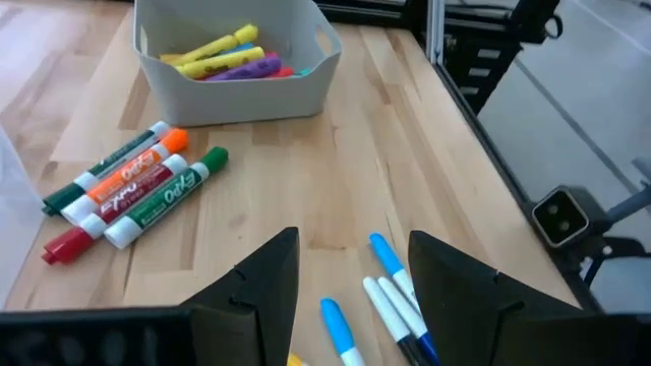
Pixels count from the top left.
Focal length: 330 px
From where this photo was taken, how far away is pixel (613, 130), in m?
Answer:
It's roughly 2.158 m from the lens.
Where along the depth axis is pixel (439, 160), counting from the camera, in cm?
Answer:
Looks like 37.3 cm.
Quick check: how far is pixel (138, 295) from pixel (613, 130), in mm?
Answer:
approx 2832 mm
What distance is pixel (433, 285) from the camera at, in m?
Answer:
The depth is 0.087 m.
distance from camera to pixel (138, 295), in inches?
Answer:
It's roughly 9.0 in from the lens.
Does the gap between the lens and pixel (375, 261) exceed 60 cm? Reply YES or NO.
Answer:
NO
